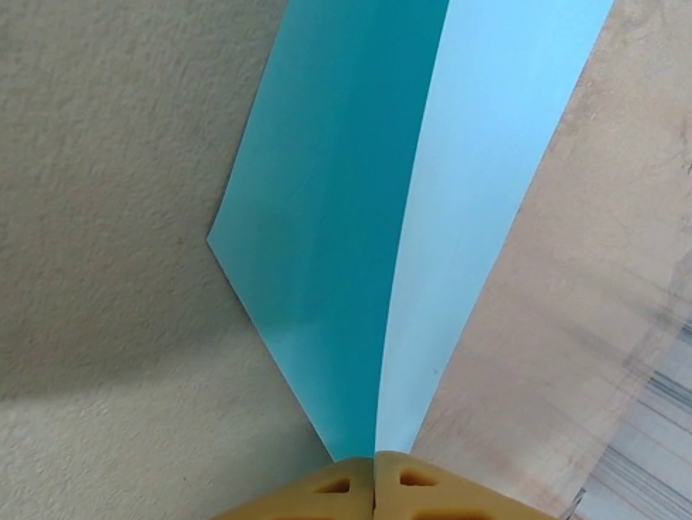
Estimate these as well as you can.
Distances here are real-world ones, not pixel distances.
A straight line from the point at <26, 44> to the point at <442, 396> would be 16.7 centimeters long.
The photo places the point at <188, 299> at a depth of 9.6 centimeters.
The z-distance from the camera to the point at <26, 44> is 6.3 centimeters.
